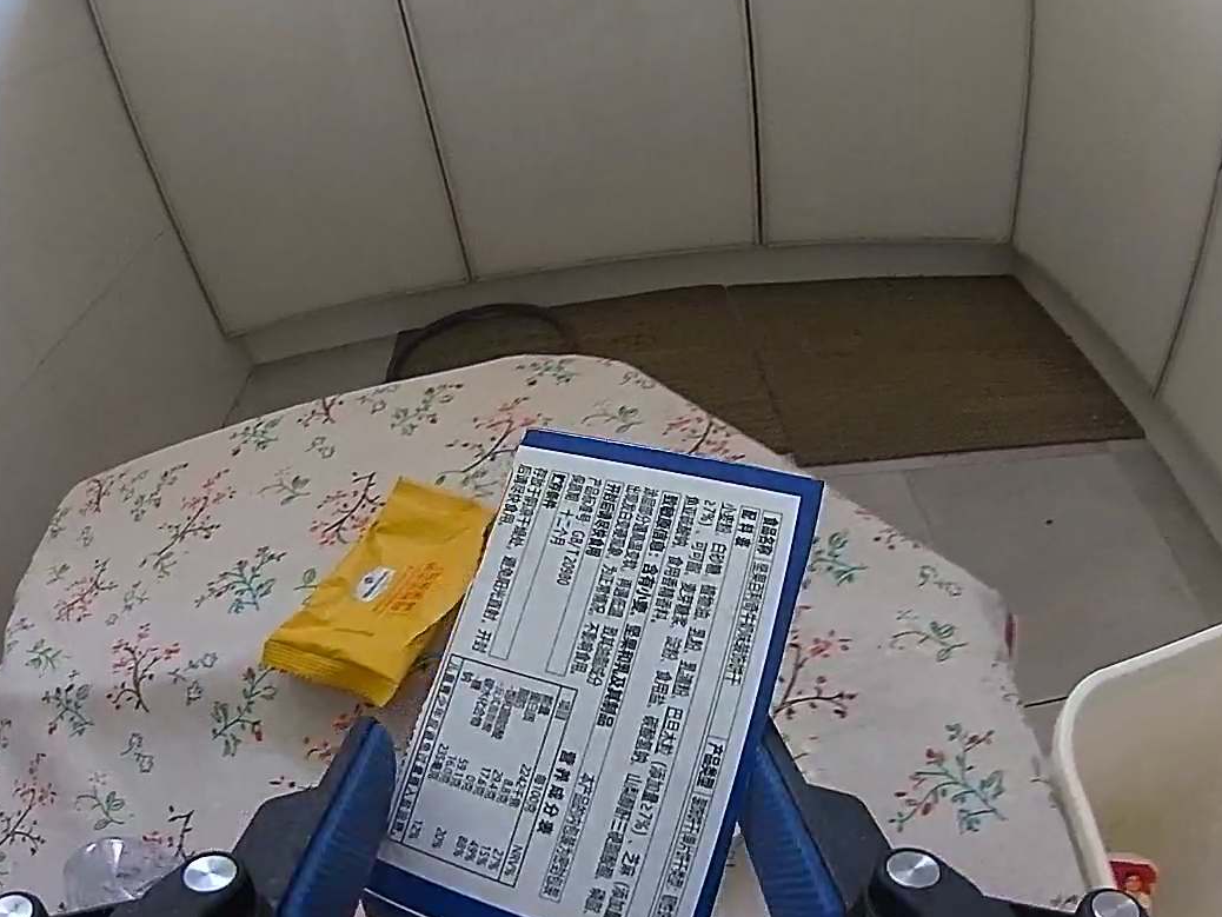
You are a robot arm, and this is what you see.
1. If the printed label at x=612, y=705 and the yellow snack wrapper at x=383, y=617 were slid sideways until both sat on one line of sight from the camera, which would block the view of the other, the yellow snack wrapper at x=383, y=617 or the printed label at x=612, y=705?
The printed label
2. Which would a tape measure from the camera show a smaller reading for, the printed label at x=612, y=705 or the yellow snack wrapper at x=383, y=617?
The printed label
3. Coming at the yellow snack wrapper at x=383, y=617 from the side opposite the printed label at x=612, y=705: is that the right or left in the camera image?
Left
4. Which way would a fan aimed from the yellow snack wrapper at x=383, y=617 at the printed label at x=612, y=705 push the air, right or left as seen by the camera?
Right
